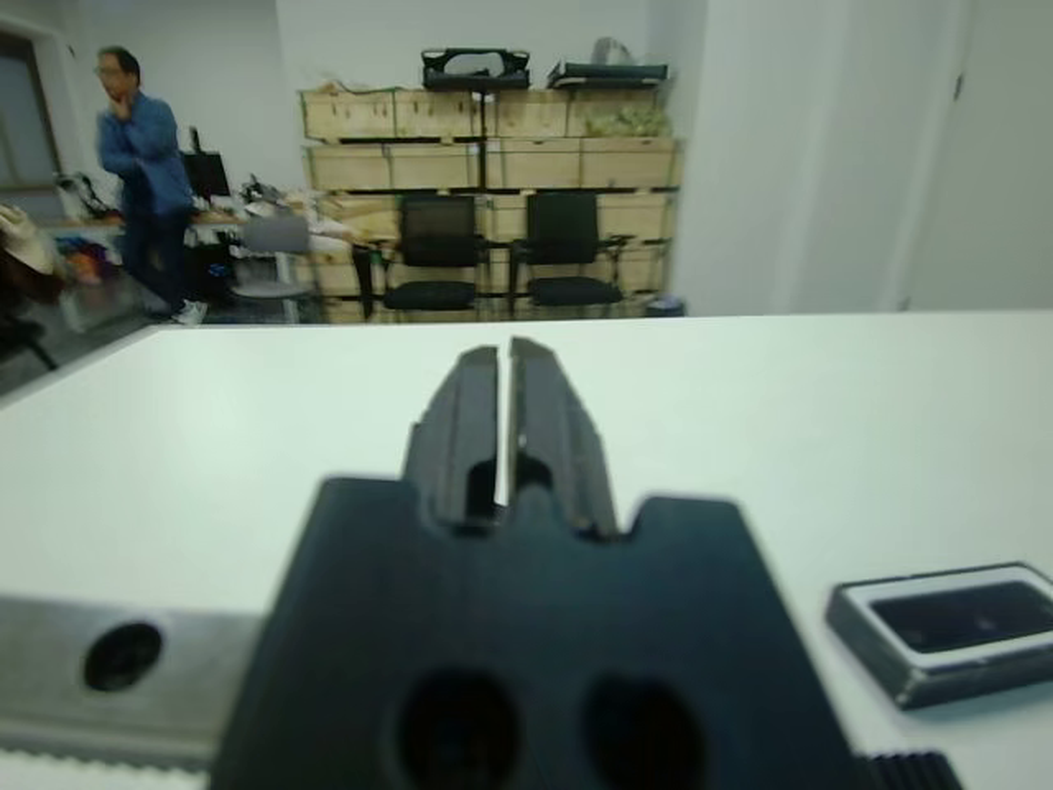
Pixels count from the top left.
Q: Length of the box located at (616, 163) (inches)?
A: 19.5
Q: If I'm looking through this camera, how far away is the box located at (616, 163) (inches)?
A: 104.2
